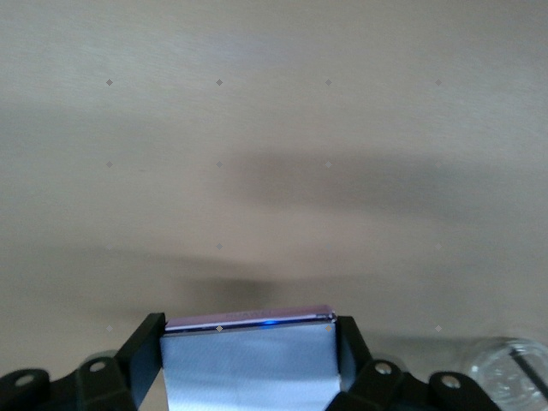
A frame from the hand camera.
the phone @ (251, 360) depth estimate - 13.6 cm
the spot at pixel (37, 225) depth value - 19.9 cm
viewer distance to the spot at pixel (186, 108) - 18.3 cm
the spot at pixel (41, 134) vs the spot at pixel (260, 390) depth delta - 4.9 cm
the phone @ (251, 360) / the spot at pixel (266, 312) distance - 2.1 cm
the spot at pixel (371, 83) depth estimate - 18.0 cm
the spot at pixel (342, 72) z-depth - 17.8 cm
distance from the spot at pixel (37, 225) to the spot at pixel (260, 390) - 16.5 cm
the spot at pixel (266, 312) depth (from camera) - 14.8 cm
